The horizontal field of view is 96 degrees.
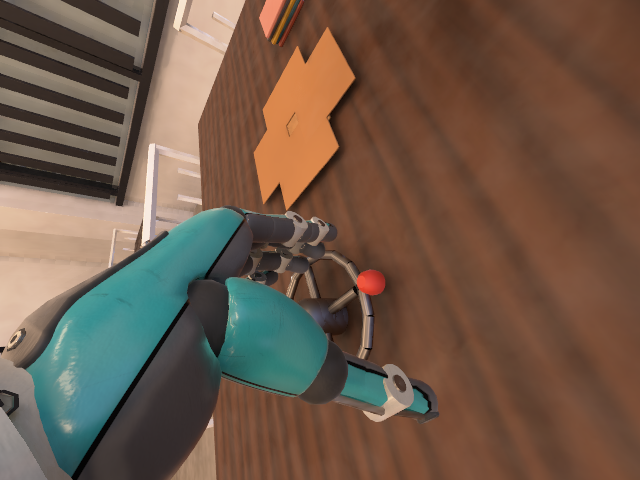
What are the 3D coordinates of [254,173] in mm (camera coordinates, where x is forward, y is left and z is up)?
(624, 141, 144)

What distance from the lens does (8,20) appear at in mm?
1904

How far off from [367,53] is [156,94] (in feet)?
9.546

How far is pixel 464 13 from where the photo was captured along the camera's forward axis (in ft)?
0.900

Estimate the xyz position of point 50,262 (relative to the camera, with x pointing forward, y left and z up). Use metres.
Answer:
(4.103, 3.830, -0.320)

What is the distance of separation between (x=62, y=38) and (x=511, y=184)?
2948mm

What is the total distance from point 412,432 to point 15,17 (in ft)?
9.982

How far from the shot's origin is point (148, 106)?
105.39 inches

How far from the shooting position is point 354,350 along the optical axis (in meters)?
0.330

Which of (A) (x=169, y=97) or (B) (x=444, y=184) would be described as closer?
(B) (x=444, y=184)

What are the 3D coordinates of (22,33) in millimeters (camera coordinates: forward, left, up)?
(1963, 2022, 1404)

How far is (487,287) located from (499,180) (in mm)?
86

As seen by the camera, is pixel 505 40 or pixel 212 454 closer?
pixel 505 40

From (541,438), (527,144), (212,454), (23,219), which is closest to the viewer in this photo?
(541,438)

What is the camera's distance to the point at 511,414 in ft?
0.671

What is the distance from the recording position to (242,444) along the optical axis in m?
0.510

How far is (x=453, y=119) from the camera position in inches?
10.60

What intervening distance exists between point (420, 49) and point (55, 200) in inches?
159.40

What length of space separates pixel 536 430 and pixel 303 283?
0.968ft

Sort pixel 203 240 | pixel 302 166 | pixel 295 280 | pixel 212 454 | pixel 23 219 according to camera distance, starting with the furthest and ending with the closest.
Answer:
pixel 23 219 > pixel 212 454 > pixel 302 166 > pixel 295 280 > pixel 203 240

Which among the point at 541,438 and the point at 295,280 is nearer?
the point at 541,438

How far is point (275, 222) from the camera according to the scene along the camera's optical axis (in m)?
0.101

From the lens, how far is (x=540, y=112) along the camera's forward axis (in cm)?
21.4
